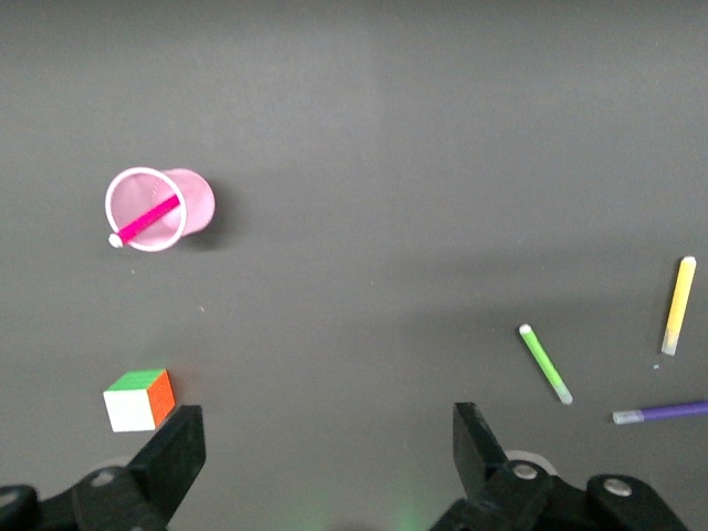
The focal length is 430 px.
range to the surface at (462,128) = 51.8cm
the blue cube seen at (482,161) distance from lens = Not found
